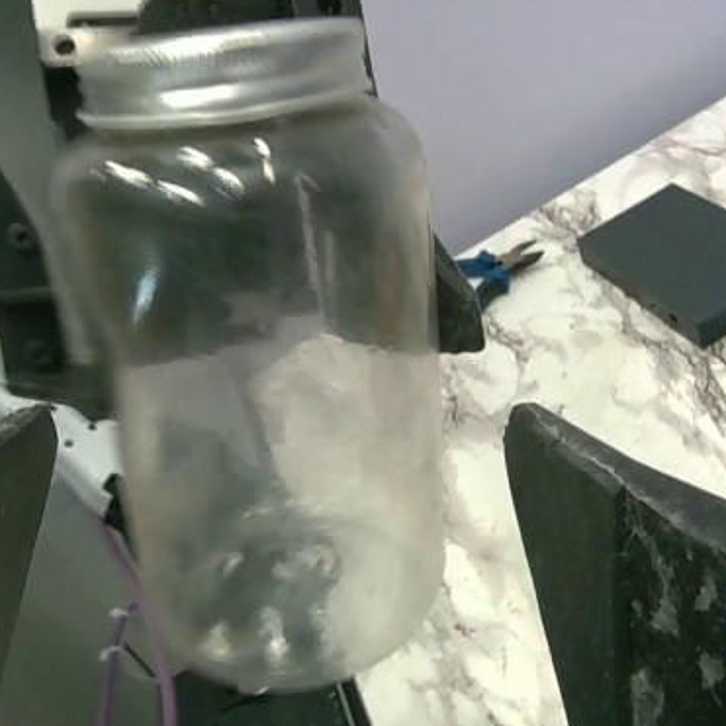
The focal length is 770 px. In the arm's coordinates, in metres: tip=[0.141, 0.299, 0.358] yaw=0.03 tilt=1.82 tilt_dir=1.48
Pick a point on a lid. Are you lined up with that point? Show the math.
Lid: at (251, 71)
Spot straight below the gripper: (277, 423)
Offset right in the image ≈ 0.024 m (measured parallel to the ground, though from here the point appears left of the landing spot)
Offset up in the image ≈ 0.013 m
Image right, in the arm's axes = (cos(yaw), sin(yaw)) = (cos(0.03), sin(0.03)) = (1.000, 0.030)
Image up, in the arm's axes = (-sin(yaw), cos(yaw)) = (-0.030, 1.000)
Move = offset right · image right + offset up · image up = 0.024 · (1.000, 0.030) + 0.013 · (-0.030, 1.000) = (0.024, 0.014) m
New position = tip + move = (0.141, 0.299) + (0.024, 0.014) = (0.165, 0.313) m
Length of the move = √(0.024² + 0.014²) = 0.028 m
Lined up (within 0.02 m)? 0.028 ≥ 0.02, so no
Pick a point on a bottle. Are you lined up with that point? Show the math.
Bottle: at (237, 229)
Spot straight below the gripper: (277, 423)
Offset right in the image ≈ 0.012 m (measured parallel to the ground, though from here the point appears left of the landing spot)
Offset up in the image ≈ 0.001 m
Image right, in the arm's axes = (cos(yaw), sin(yaw)) = (cos(0.03), sin(0.03)) = (1.000, 0.030)
Image up, in the arm's axes = (-sin(yaw), cos(yaw)) = (-0.030, 1.000)
Move = offset right · image right + offset up · image up = 0.012 · (1.000, 0.030) + 0.001 · (-0.030, 1.000) = (0.012, 0.001) m
New position = tip + move = (0.141, 0.299) + (0.012, 0.001) = (0.153, 0.300) m
Length of the move = √(0.012² + 0.001²) = 0.012 m
Lined up (within 0.02 m)? 0.012 < 0.02, so yes
